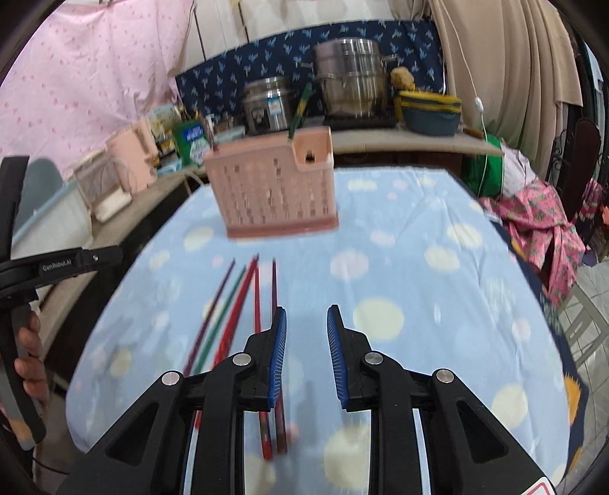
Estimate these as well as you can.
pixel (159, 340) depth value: 24.3 cm
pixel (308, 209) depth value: 33.8 cm
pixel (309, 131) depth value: 31.7 cm
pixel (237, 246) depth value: 36.1 cm
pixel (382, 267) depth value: 27.6 cm
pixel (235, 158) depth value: 28.7 cm
